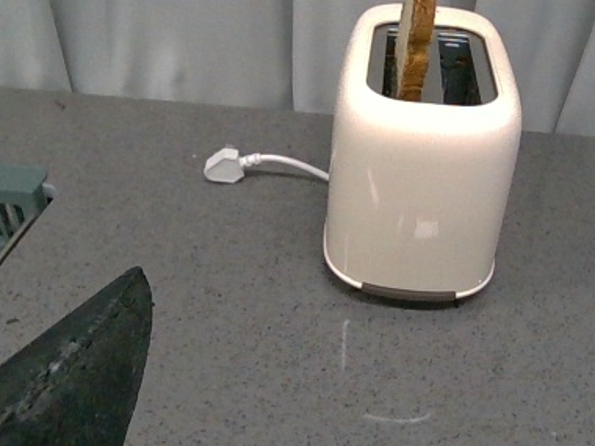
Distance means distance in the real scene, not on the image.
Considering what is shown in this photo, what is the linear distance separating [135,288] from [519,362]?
400 millimetres

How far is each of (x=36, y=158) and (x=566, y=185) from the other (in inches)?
21.23

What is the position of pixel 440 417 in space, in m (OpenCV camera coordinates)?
(0.093, 0.126, 0.409)

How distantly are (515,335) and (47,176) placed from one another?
0.46m

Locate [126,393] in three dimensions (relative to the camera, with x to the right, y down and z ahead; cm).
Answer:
(-2.4, 2.4, 9.4)

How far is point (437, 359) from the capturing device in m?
0.44

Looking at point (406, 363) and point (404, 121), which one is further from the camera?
point (406, 363)

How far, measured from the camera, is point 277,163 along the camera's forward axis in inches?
25.08

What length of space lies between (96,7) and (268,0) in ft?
0.65

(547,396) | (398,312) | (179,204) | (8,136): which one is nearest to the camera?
(547,396)

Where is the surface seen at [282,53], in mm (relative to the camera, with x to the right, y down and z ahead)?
(-17, -192, 702)

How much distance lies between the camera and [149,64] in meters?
0.74

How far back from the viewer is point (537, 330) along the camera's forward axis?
1.522ft

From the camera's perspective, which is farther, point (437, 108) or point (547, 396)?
point (547, 396)

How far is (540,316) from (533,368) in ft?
0.17

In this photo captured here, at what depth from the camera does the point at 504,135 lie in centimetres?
39.2

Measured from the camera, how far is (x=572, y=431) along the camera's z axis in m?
0.40

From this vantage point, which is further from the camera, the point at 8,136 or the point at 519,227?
the point at 8,136

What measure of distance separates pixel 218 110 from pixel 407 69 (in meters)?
0.38

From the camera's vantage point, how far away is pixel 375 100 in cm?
39.9

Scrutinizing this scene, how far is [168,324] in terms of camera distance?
47.1 centimetres

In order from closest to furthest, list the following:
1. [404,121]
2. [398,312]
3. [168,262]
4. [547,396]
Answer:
[404,121], [547,396], [398,312], [168,262]

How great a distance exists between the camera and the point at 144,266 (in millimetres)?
521
